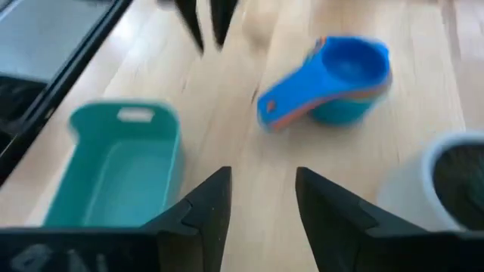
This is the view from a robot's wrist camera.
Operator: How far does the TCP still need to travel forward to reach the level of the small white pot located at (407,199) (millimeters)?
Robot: 74 millimeters ahead.
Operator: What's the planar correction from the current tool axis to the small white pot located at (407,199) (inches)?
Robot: Move 5.1 inches to the right and 2.5 inches down.
